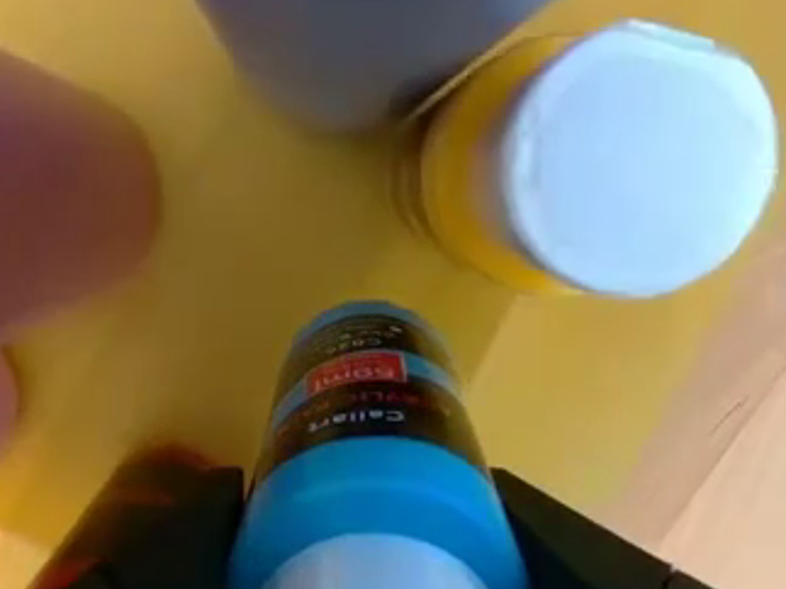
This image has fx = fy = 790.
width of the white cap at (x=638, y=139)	2.6 cm
